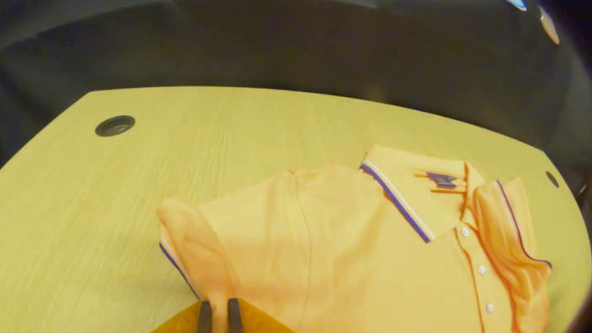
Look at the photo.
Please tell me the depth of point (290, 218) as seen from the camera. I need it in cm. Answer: About 19.4 cm
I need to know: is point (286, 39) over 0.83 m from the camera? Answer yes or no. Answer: No
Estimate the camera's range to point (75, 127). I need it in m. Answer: About 0.273 m
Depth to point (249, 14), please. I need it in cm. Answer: About 34.5 cm
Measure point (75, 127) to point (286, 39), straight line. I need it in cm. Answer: About 35.2 cm
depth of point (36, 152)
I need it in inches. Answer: About 8.6 in
